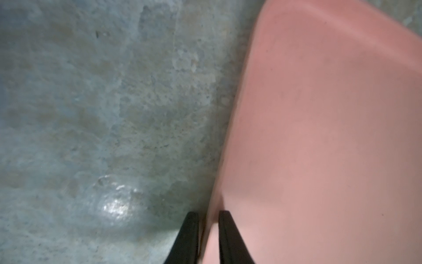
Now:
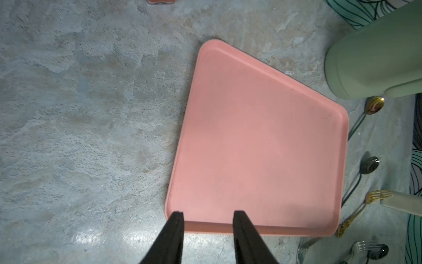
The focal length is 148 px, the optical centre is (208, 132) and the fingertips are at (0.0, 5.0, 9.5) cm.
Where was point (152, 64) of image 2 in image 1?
[167, 32]
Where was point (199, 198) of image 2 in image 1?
out of view
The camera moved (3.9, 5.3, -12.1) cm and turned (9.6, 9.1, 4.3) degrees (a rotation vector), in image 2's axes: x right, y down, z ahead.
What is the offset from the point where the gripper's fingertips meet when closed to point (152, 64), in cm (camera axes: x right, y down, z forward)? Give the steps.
In image 1: (167, 32)
Lens distortion: small
Without the rotation = (167, 32) rotated by (-9.6, -9.1, -4.3) degrees = (139, 64)
Shift in x = 139 - 152 = -13 px
Pixels from centre = 139 - 208 = -69 px
Depth = (focal length * move right - pixels from centre * move ahead) / shift = (148 * 3.9 - (-69) * (-12.1)) / (-13) = (577.2 - 834.9) / (-13) = -257.7 / (-13) = 19.8 cm
Right of the camera ≈ -7.6 cm
Down from the camera ≈ -8.6 cm
Offset = (right, down, depth) - fingertips = (-7.6, -8.6, 19.8) - (0.0, 5.0, 9.5) = (-7.6, -13.6, 10.3) cm
Between the fingers? no
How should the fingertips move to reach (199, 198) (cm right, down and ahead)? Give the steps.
In image 1: out of view, so can't triangulate
Depth by eye ≈ 21.6 cm
Right of the camera ≈ -1.4 cm
Down from the camera ≈ 9.0 cm
Offset = (right, down, depth) - fingertips = (-1.4, 9.0, 21.6) - (0.0, 5.0, 9.5) = (-1.4, 4.0, 12.1) cm
Between the fingers? no
